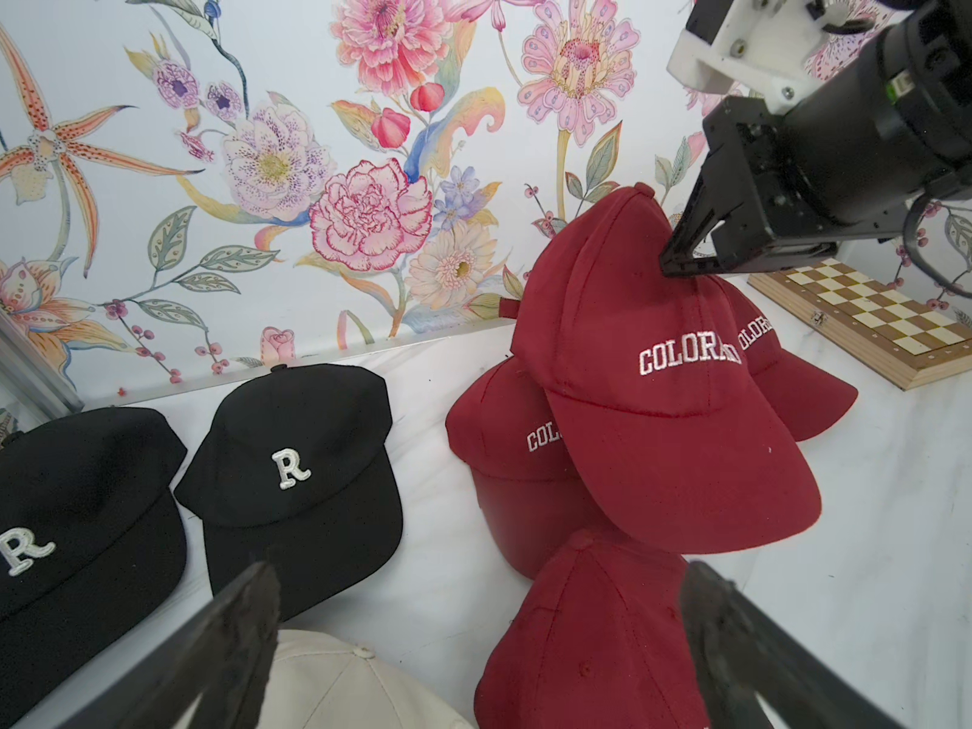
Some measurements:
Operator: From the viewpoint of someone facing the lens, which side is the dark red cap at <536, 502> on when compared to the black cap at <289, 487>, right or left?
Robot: left
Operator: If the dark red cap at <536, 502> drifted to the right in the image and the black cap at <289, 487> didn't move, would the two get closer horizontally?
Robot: no
